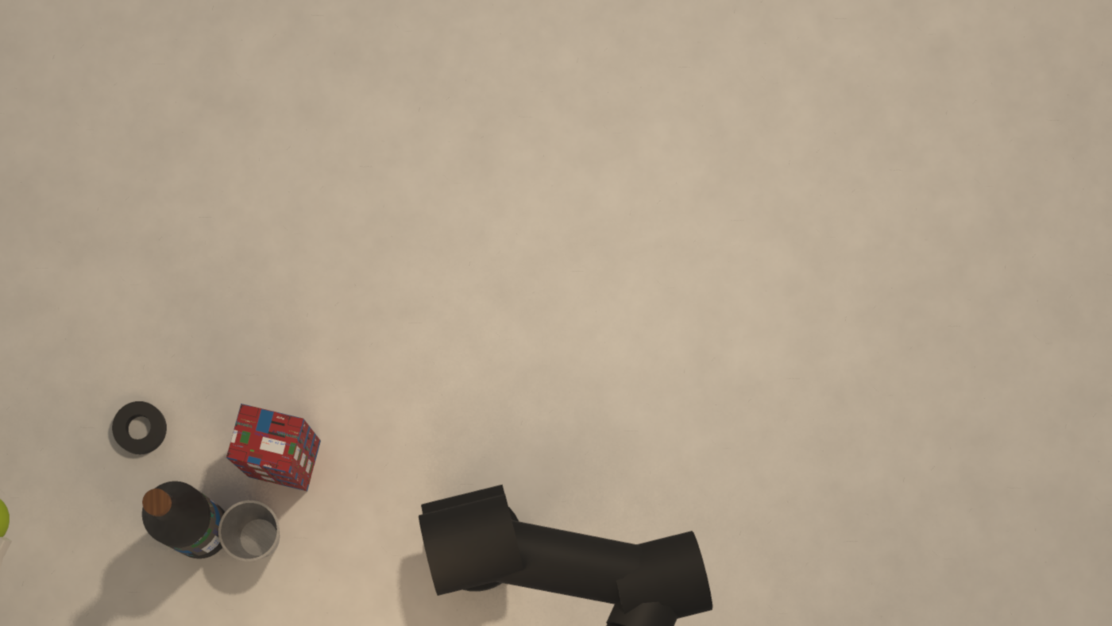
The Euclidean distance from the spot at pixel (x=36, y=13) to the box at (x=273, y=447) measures 0.73 m.
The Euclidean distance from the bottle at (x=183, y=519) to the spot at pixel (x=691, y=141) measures 0.84 m.
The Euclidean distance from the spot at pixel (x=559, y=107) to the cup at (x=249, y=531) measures 0.69 m.
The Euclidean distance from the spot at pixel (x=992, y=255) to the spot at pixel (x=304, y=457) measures 0.93 m.
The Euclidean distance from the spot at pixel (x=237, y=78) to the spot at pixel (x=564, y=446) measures 0.66 m.
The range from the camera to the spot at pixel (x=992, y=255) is 2.73 m.
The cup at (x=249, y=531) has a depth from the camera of 2.66 m.
